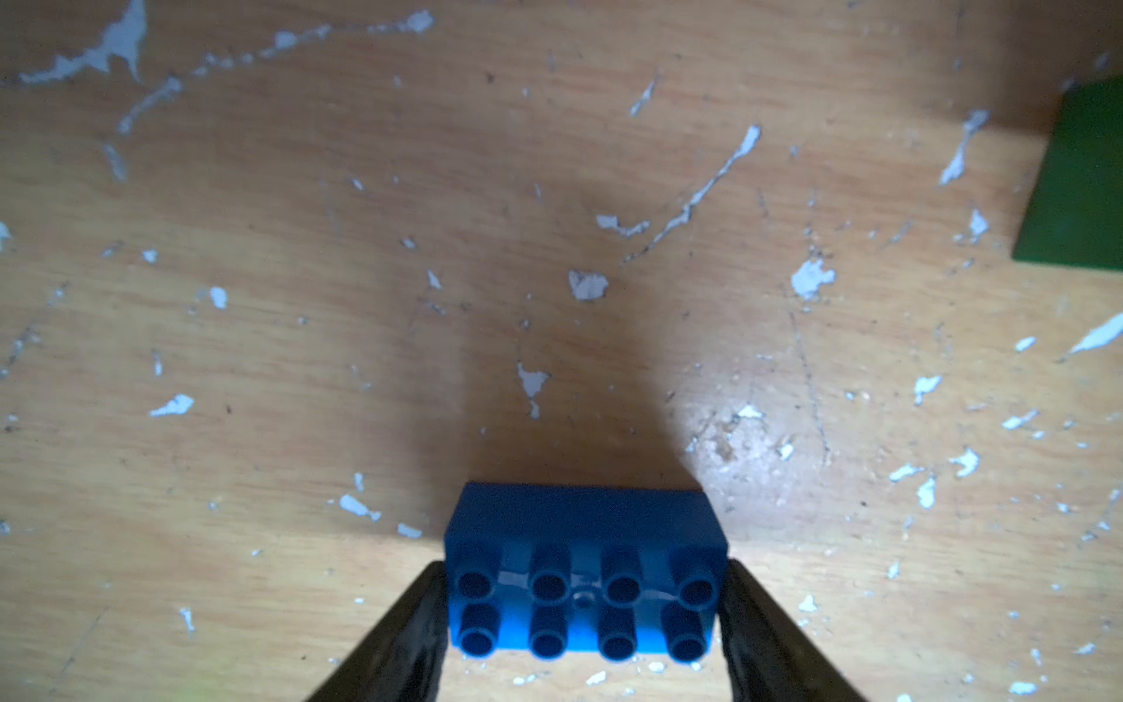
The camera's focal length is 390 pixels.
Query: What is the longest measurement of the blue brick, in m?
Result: 0.062 metres
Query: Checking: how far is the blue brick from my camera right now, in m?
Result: 0.089 metres
